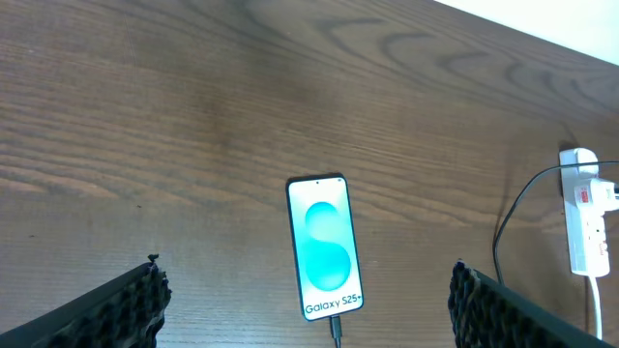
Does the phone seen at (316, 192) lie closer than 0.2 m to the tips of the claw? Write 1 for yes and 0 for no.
0

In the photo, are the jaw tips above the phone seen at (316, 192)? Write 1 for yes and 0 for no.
0

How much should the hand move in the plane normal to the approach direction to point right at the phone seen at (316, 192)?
0.005 m to the right, 0.110 m down

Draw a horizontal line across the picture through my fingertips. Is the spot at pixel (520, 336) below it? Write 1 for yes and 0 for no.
1

